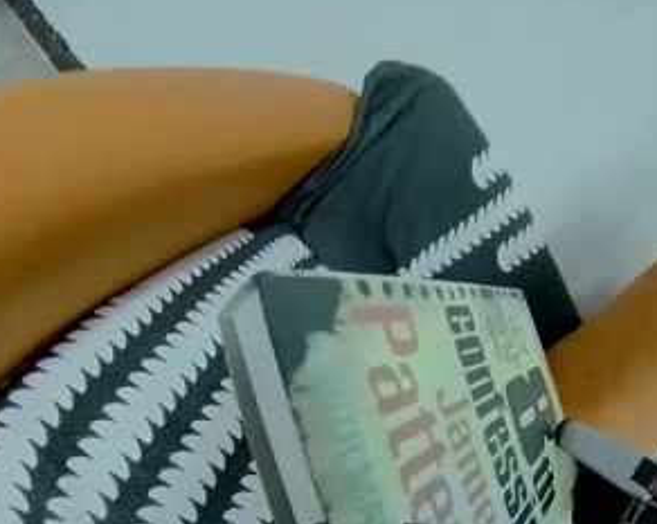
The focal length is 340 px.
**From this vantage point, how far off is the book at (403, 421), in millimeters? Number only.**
112

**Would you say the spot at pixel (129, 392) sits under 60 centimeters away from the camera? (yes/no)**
Yes

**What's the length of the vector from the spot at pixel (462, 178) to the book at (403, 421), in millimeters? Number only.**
464

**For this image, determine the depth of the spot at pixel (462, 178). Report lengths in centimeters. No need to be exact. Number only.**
50

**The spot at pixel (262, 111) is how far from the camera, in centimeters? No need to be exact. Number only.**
33

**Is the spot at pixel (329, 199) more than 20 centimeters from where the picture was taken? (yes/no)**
Yes

